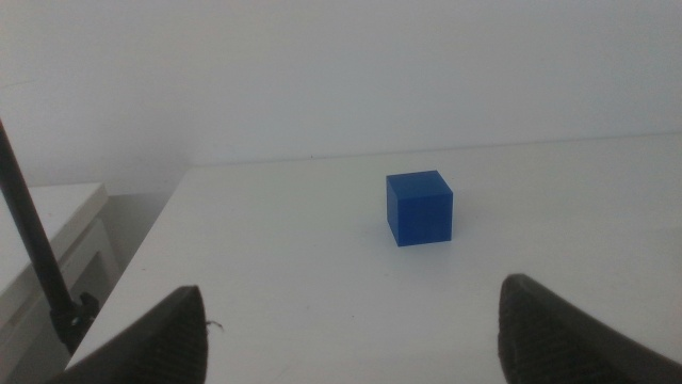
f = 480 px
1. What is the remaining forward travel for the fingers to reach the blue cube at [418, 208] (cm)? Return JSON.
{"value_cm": 28.8}
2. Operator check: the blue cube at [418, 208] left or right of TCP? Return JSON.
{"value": "right"}
